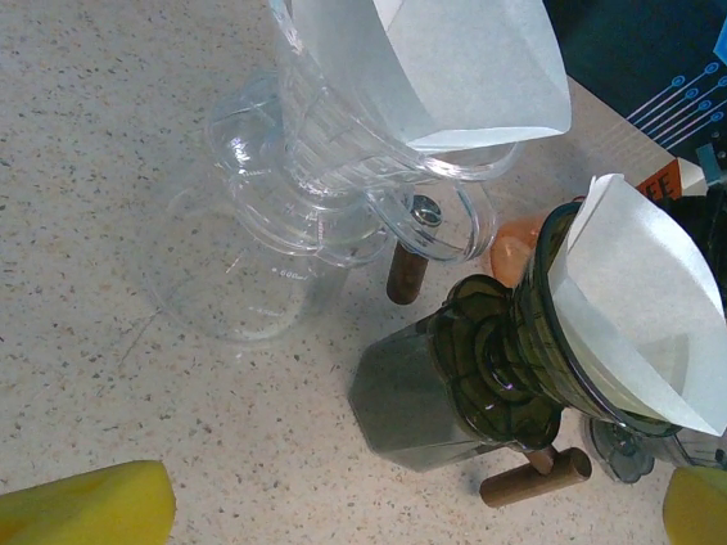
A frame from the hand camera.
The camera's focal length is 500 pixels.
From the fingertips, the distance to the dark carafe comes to eighteen centimetres.
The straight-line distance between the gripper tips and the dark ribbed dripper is fifteen centimetres.
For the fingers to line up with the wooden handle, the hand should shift seven centimetres to the right.
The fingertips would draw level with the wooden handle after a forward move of fifteen centimetres.
